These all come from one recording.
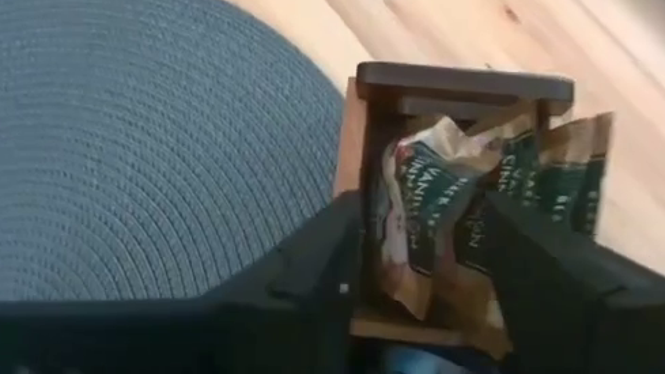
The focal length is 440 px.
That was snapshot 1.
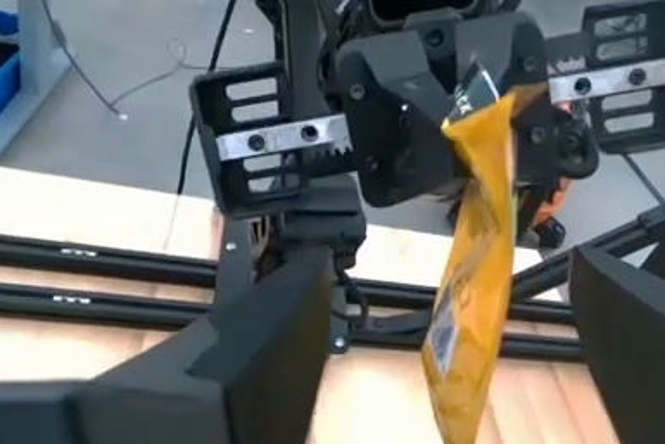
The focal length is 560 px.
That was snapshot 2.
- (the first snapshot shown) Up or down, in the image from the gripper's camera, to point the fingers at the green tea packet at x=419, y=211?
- down
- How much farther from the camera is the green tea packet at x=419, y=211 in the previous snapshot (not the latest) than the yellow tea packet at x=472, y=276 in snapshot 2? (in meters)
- 0.035 meters
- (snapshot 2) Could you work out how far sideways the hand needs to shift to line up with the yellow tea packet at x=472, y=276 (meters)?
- right by 0.002 meters
